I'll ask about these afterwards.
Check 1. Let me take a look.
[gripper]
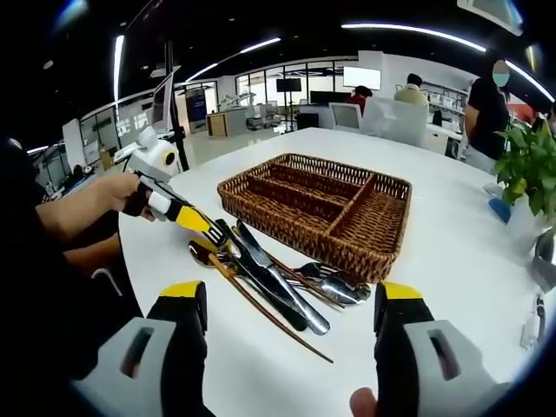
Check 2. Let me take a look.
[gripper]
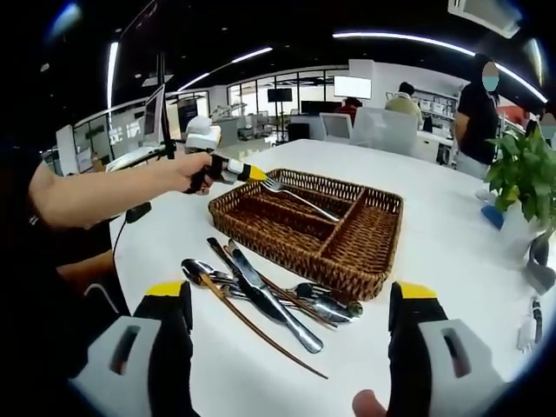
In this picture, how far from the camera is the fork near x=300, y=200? The depth is 427 mm.
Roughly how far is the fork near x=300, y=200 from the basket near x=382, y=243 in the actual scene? I'd say 209 mm.
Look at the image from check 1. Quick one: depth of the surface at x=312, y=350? Roughly 141 mm.
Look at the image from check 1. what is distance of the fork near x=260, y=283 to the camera The depth is 221 mm.
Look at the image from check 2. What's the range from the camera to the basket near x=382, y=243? Around 301 mm.
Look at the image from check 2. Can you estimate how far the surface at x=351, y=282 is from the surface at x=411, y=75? roughly 5172 mm
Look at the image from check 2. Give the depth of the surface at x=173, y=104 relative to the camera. 4441 mm, roughly.
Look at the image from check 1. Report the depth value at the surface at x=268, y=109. The depth is 5000 mm.
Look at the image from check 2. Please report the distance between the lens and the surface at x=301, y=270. The camera is 258 mm from the surface at x=301, y=270.
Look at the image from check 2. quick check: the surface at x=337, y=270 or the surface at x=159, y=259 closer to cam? The nearer one is the surface at x=337, y=270.
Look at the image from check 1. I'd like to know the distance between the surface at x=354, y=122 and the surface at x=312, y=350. It comes to 2077 mm.
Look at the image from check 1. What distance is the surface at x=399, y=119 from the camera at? Depth: 927 mm.
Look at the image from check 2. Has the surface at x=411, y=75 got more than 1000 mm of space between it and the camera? yes
